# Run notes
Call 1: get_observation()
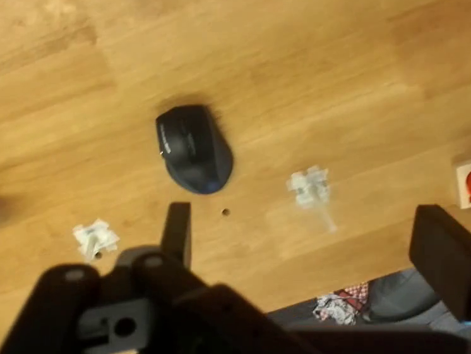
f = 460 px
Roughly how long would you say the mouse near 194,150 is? 9.9 cm
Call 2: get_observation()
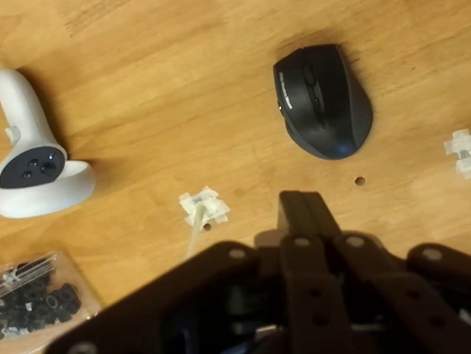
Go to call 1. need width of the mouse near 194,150 6.7 cm
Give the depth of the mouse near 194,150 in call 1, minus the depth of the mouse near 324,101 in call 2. 10.3 cm
